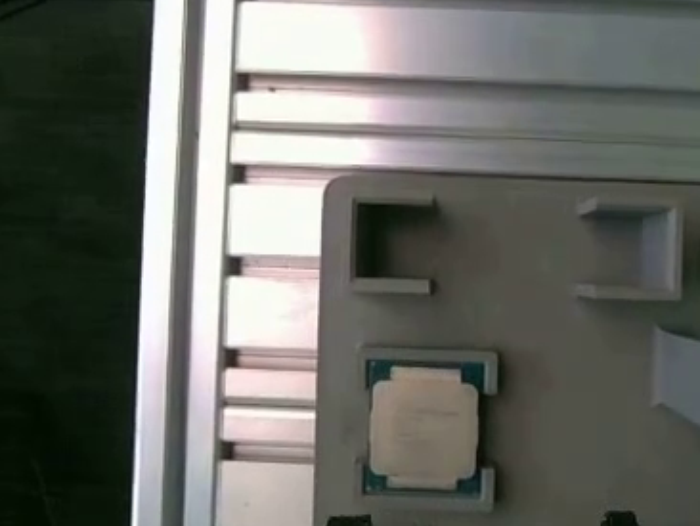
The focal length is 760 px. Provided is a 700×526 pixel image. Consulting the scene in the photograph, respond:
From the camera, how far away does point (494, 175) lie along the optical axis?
32.4cm

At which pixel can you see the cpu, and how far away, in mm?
[419,425], 305 mm

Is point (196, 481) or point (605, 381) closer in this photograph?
point (605, 381)

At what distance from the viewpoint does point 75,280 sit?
4.024 feet

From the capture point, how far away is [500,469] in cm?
31.6

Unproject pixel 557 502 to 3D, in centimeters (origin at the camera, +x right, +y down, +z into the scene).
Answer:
(8.7, 10.1, 31.3)

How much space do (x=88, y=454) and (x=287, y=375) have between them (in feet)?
3.238

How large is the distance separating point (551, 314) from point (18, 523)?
1149 millimetres

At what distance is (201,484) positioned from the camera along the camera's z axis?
0.339 metres

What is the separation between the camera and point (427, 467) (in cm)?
30.5

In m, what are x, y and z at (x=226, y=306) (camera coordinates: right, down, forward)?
(-0.053, 0.019, 0.339)

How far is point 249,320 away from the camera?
0.337m

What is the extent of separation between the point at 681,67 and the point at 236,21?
7.69 inches

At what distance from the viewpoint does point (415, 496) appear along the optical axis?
1.013 feet

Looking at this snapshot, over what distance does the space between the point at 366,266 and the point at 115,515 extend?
1046mm

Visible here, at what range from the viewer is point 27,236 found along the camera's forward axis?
1.238 metres
